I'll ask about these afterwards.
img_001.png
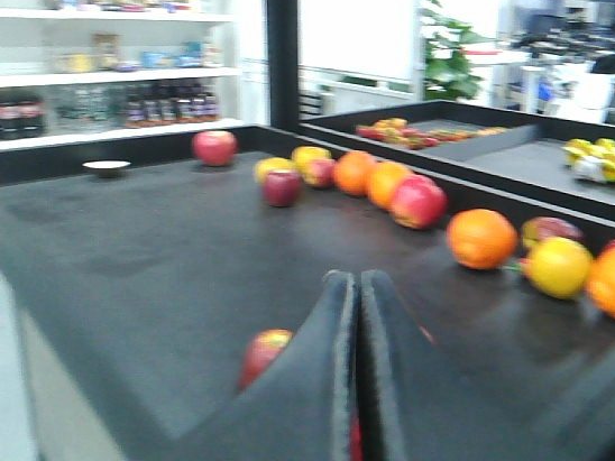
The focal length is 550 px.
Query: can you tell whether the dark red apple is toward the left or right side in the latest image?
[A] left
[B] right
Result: B
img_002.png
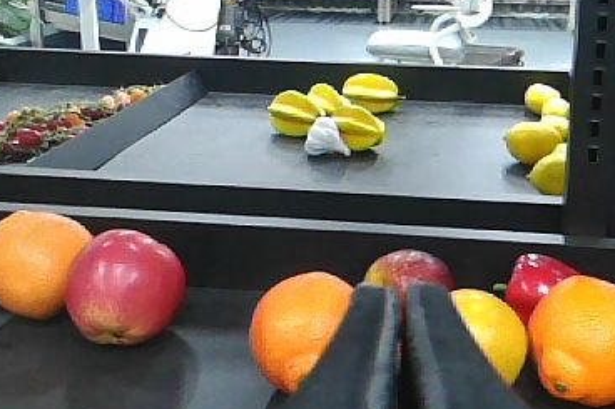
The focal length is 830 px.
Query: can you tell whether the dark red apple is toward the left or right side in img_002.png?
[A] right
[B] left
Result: B
